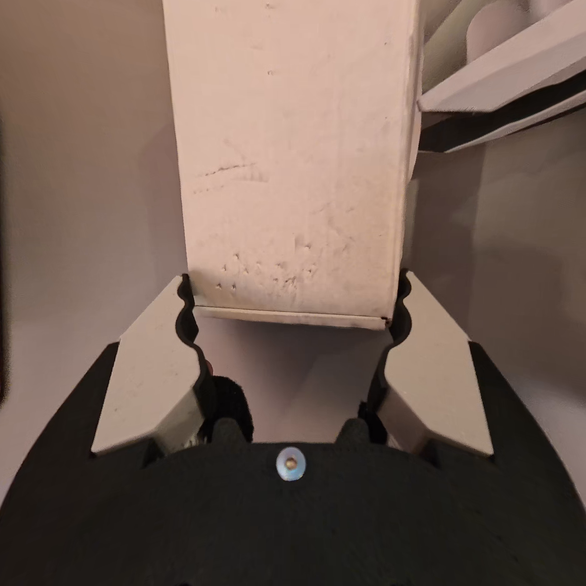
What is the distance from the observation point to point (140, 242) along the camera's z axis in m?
0.170

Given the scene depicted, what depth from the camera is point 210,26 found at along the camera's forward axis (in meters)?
0.102

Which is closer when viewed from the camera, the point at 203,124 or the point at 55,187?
the point at 203,124

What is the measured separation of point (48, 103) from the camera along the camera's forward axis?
0.498 feet

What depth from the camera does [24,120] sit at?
151 millimetres

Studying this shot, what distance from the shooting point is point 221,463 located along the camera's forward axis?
4.9 cm

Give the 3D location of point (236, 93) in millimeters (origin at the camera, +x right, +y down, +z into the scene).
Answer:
(-24, -84, 104)

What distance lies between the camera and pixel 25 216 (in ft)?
0.517

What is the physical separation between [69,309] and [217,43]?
0.591 feet

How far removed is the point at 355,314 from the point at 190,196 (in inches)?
3.81

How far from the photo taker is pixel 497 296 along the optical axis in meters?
0.219

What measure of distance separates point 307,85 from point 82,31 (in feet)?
0.534

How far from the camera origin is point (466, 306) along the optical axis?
21.5 centimetres

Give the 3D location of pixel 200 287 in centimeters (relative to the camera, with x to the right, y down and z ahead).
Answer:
(-4.8, -0.3, 12.9)

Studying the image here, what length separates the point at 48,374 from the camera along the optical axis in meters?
0.171

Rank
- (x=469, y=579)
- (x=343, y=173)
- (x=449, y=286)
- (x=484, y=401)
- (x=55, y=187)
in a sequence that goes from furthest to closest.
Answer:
(x=449, y=286) > (x=55, y=187) > (x=343, y=173) > (x=484, y=401) > (x=469, y=579)

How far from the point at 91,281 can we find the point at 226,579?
7.50 inches

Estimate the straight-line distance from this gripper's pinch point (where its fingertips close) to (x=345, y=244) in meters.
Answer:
0.051

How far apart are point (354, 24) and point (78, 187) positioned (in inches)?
7.06

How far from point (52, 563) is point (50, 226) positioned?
0.191 meters

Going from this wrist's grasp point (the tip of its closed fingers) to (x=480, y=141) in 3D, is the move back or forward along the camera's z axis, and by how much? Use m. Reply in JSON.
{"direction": "back", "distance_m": 0.022}

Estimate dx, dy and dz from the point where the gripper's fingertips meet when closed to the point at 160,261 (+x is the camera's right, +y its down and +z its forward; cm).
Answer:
(-9.3, -0.7, 2.2)

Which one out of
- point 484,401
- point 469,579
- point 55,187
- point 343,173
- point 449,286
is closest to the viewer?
point 469,579

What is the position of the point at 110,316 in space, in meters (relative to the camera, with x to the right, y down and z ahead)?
(-0.128, 0.016, 0.173)

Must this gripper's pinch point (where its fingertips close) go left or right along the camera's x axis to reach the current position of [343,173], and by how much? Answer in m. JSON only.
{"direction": "right", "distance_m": 0.021}

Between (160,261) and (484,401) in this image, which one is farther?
(160,261)

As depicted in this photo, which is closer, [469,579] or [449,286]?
[469,579]
